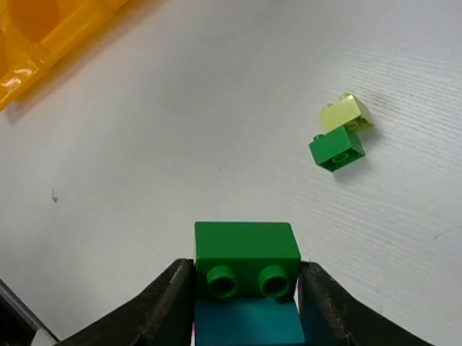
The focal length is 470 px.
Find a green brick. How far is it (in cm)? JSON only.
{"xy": [244, 259], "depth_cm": 13.7}
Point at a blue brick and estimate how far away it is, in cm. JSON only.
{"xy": [248, 340], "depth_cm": 12.9}
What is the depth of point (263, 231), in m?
0.150
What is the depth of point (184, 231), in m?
0.462
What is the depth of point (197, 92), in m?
0.477
